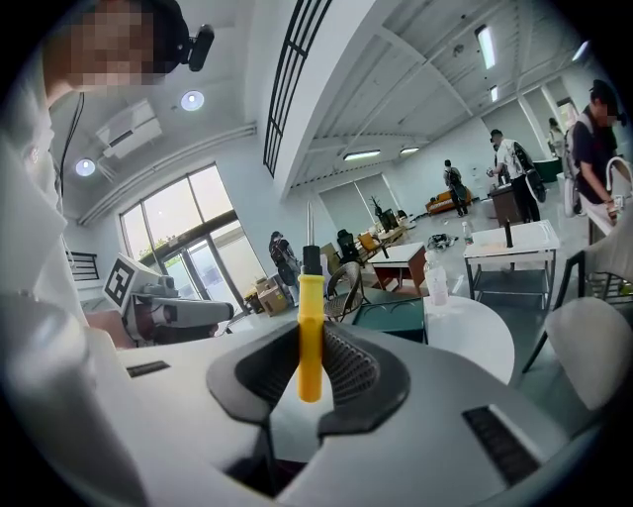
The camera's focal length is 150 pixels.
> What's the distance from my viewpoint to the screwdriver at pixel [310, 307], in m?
Roughly 0.09 m.
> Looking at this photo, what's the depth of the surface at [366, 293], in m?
2.07 m.
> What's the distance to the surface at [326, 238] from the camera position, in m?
Depth: 4.41 m.
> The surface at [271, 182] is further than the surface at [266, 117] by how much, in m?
About 1.32 m further away.
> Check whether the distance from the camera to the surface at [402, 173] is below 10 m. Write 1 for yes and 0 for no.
1
